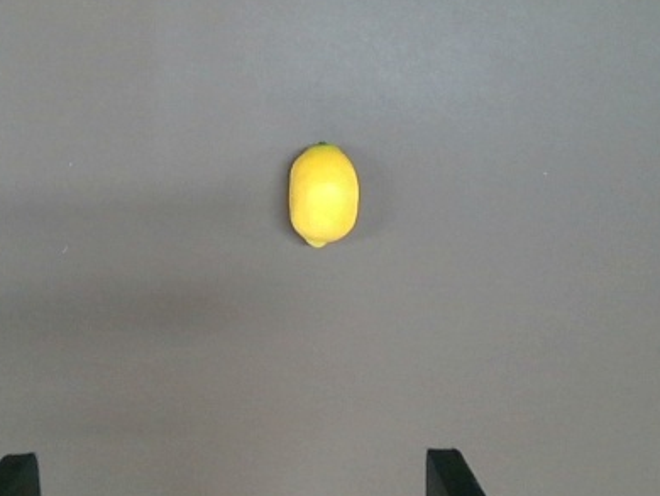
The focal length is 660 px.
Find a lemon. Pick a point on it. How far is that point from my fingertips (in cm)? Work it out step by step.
Where the fingertips would meet: pixel (233, 462), depth ≈ 16.4 cm
Lemon: pixel (324, 187), depth ≈ 55.0 cm
Forward = object depth - fingertip depth = 55.0 - 16.4 = 38.6 cm
Right of the fingertips ≈ 5.0 cm
Down from the fingertips ≈ -9.1 cm
Straight-line distance = √(forward² + right² + down²) = √(38.6² + 5.0² + (-9.1)²) = 40.0 cm
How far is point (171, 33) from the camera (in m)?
0.584
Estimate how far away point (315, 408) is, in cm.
64.6
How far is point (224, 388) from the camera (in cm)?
64.4
